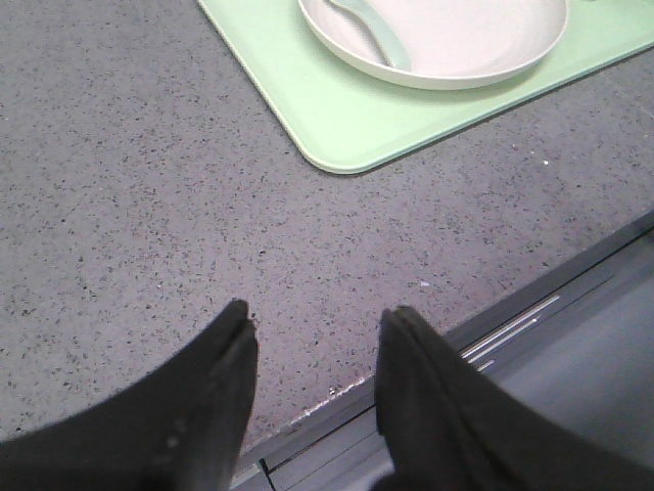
How far into the scene is pixel <55, 171>, counting from the camera? -> 34.0 cm.
What distance separates pixel <539, 248> from the camera? -> 32.1 cm.
pixel <50, 20> vs pixel <337, 311>, which is further away -> Pixel <50, 20>.
Measure the straight-line distance from pixel <346, 139> to pixel <50, 20>. -> 27.8 cm.
Depth-wise, pixel <104, 20> or pixel <286, 136>: which comes first? -> Pixel <286, 136>.
Pixel <346, 139> is less than 20 cm from camera, true? -> No.
